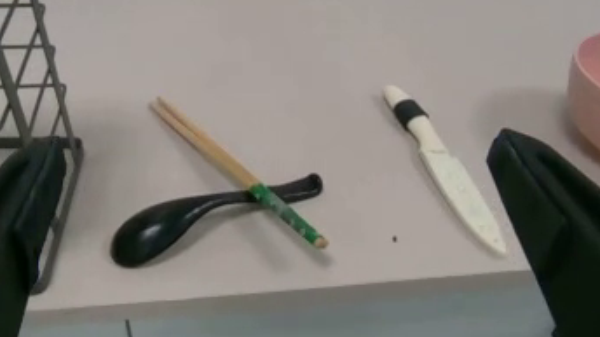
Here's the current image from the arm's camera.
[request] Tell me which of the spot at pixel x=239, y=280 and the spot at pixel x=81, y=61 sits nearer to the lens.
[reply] the spot at pixel x=239, y=280
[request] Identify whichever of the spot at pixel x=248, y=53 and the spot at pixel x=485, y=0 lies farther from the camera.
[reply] the spot at pixel x=485, y=0
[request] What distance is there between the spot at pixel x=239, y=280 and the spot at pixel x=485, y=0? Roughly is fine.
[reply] about 55 cm
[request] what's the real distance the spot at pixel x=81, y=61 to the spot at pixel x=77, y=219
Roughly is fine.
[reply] about 23 cm
